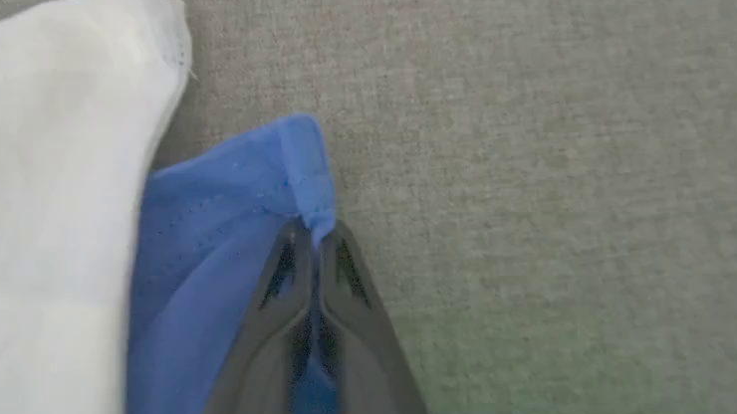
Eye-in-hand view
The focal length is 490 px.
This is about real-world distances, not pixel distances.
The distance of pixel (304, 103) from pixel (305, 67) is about 0.4 inches.
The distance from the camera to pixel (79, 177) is 4.1 inches.
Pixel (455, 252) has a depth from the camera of 4.4 inches.
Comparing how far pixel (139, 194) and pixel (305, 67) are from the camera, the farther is pixel (305, 67).
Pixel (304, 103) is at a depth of 4.7 inches.
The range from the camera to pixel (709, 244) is 4.6 inches.
